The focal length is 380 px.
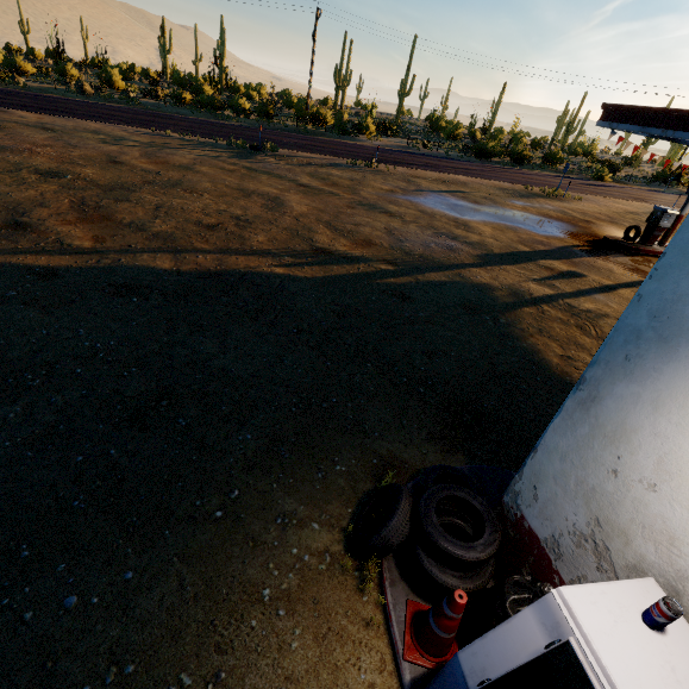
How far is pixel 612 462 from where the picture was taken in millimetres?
2429

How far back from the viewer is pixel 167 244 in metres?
9.08

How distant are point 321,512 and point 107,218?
9813 mm

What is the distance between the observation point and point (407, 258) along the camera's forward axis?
1079 cm

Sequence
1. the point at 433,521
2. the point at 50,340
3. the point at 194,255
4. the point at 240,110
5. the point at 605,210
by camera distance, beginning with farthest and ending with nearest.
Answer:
1. the point at 240,110
2. the point at 605,210
3. the point at 194,255
4. the point at 50,340
5. the point at 433,521

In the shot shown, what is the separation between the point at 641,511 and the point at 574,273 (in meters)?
11.5

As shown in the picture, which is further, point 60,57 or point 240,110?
point 60,57

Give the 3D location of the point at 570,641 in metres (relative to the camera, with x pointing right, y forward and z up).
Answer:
(1.08, 1.85, -1.42)

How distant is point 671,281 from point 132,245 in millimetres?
9624

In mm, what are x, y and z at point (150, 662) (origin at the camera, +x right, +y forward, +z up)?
(-1410, 2752, -2304)

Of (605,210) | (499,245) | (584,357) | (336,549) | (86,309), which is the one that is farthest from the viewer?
(605,210)

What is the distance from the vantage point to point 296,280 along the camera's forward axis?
8.49 meters

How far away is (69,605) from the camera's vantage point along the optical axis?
9.80 ft

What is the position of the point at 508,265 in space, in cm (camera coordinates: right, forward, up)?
(495, 1157, 238)

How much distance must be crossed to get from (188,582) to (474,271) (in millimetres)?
9780

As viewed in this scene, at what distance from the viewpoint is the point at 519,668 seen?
2.00 m

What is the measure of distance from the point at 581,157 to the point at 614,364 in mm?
73530

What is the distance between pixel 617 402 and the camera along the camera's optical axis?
7.93ft

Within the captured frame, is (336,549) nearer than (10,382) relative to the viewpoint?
Yes

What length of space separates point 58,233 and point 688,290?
35.7 feet

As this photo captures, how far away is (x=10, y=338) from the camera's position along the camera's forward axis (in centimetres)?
537

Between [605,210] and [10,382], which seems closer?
[10,382]

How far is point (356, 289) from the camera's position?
8.65m
